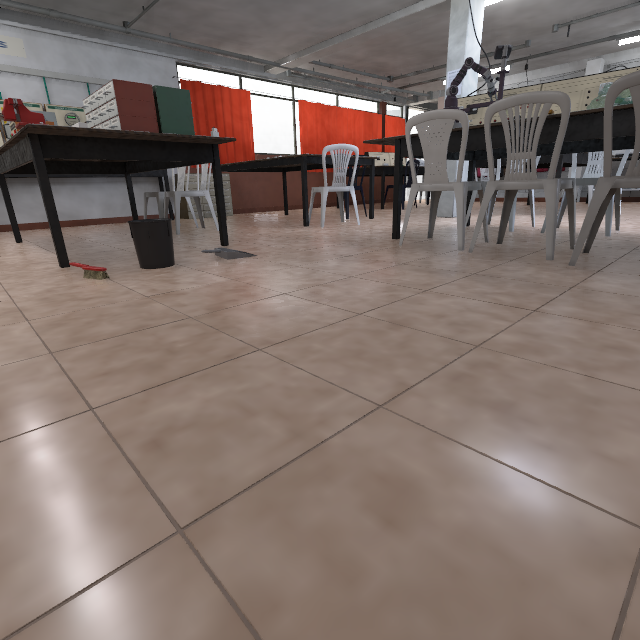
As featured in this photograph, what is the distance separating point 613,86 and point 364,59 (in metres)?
6.182

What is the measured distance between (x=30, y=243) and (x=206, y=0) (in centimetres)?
341.6

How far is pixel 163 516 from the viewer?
1.726 ft

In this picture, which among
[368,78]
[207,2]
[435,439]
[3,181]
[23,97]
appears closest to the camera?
[435,439]

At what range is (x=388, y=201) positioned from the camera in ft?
33.432

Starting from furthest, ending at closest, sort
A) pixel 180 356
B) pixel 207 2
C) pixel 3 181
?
1. pixel 207 2
2. pixel 3 181
3. pixel 180 356

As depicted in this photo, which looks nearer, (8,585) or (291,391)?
(8,585)

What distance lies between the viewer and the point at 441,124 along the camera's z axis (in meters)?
2.385

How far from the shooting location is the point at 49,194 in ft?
7.330

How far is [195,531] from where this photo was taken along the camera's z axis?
0.501 meters

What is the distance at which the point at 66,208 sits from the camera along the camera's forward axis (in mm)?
5386

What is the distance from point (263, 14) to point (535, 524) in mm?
6111

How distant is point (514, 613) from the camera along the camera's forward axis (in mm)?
394

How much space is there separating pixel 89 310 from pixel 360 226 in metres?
3.259

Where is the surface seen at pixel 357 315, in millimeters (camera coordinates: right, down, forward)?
(129, -16, 1327)

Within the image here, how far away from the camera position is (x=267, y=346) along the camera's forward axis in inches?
42.68

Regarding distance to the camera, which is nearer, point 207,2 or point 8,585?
point 8,585

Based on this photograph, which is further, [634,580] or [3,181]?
[3,181]

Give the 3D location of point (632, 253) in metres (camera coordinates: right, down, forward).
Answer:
(1.836, -0.391, 2.260)

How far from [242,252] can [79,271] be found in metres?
0.988

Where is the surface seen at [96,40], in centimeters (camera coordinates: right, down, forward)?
(-300.4, -375.7, 516.9)

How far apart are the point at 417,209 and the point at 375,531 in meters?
7.014

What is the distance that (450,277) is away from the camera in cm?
181.6
